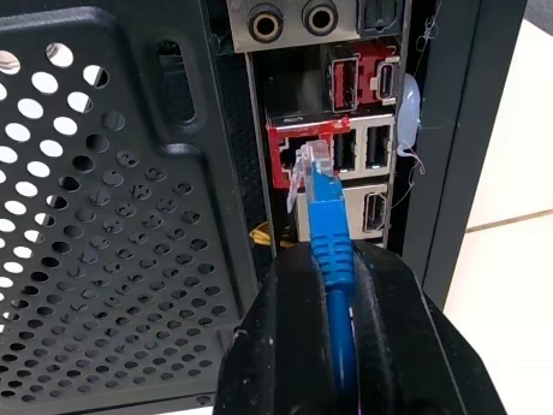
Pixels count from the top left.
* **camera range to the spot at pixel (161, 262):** 14.4 centimeters
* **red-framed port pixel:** (290, 146)
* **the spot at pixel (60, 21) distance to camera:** 9.5 centimeters
